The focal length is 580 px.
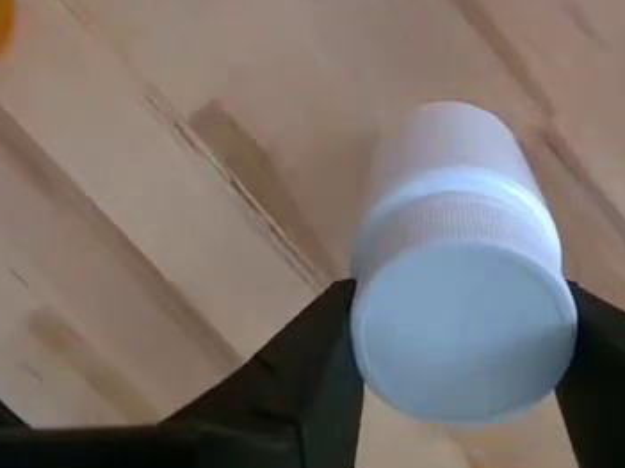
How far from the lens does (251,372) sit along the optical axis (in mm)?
72

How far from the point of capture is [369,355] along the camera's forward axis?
0.089m

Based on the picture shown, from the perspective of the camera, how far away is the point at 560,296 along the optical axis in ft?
0.266

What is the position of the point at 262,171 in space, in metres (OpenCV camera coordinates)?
(-0.014, -0.019, 0.179)

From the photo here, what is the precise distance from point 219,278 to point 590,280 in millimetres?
118

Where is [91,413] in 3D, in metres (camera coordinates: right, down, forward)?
(-0.081, 0.067, 0.237)

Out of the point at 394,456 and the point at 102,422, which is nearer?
the point at 394,456

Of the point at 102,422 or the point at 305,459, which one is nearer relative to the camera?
the point at 305,459

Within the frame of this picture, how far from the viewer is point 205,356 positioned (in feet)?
0.697

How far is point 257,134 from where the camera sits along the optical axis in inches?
6.88

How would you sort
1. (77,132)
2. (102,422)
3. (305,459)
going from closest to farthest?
(305,459), (77,132), (102,422)

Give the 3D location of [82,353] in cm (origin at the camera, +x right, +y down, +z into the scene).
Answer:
(-8.1, 4.2, 22.6)

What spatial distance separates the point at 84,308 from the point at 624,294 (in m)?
0.180

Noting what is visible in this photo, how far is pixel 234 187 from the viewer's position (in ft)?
0.602

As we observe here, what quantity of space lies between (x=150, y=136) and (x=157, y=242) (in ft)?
0.117

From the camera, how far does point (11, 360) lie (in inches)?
9.28

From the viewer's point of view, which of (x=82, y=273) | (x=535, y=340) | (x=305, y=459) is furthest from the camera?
(x=82, y=273)

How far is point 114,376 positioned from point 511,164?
17.5cm

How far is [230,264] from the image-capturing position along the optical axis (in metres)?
0.195

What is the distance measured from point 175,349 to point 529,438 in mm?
127

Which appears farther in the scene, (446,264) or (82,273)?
(82,273)

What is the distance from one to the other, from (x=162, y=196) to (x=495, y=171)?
12.3cm

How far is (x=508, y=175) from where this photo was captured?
0.321 ft
